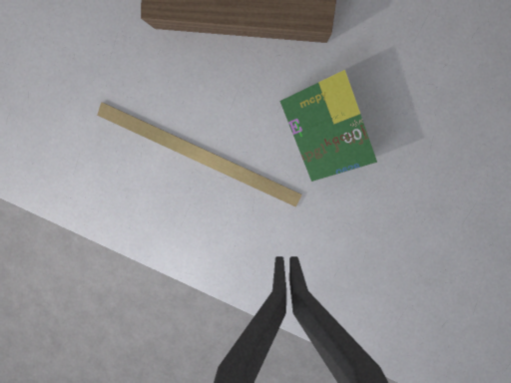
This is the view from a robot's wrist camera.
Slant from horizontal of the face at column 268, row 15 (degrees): 0
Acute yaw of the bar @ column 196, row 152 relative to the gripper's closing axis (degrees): 25
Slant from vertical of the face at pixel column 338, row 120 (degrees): 67
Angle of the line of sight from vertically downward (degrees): 13
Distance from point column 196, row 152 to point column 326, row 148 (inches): 6.0
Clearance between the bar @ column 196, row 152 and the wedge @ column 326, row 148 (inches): 0.7
